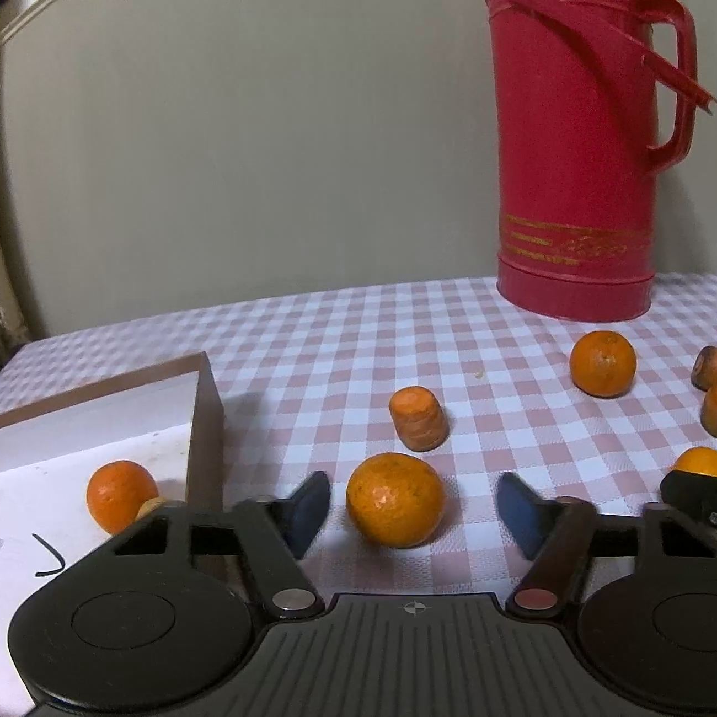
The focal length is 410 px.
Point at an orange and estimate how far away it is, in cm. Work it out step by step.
Location: (395, 496)
Endpoints: (346, 490), (442, 509)
Size in the image = sqrt((442 - 346)**2 + (509 - 490)**2) = 98 px
True size ~ 3.8 cm
Depth = focal length * true size / size in the image = 410 * 3.8 / 98 = 15.9 cm
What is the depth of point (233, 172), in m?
0.388
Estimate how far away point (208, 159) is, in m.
0.377
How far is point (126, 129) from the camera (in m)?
0.341
